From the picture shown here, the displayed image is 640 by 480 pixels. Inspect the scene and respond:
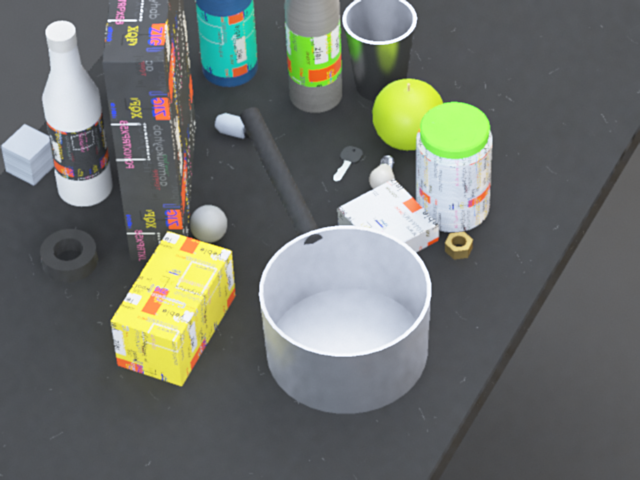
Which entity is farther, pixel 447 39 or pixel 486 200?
pixel 447 39

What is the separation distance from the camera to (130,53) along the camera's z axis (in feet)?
6.94

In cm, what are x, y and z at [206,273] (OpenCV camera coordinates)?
(-11.5, 3.4, 221.5)

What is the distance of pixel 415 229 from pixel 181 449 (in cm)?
35.6

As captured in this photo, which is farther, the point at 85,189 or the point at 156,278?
the point at 85,189

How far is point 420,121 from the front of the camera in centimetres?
237.2

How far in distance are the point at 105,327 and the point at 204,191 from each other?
21.4 centimetres

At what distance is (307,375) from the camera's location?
2148mm

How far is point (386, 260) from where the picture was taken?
7.339ft

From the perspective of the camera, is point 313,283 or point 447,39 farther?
point 447,39

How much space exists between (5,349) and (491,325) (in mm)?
502

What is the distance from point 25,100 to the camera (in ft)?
11.04

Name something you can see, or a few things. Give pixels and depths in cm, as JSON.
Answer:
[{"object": "plug", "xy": [230, 126], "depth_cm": 243.1}]

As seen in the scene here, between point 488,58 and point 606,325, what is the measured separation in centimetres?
64.2

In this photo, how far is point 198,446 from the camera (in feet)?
7.08

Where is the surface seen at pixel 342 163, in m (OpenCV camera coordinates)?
(0.025, -0.085, 2.413)

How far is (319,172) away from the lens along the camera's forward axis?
7.889 ft

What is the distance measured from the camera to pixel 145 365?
2210 mm
